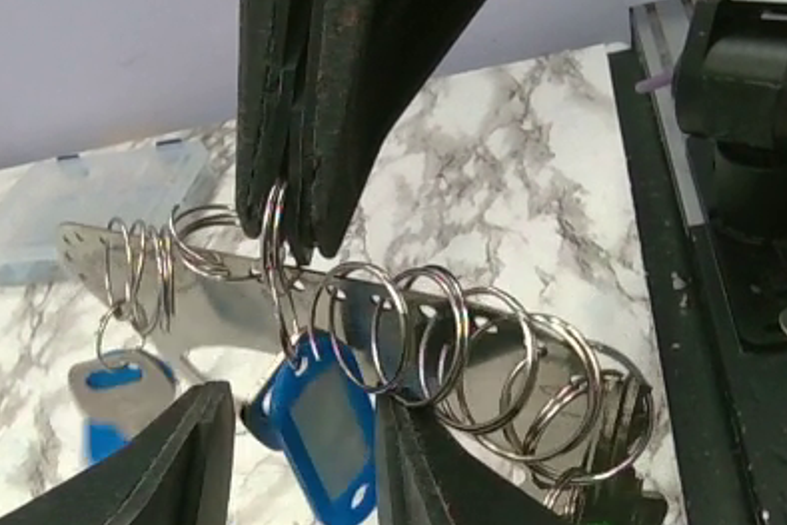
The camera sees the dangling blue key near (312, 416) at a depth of 0.15 metres.
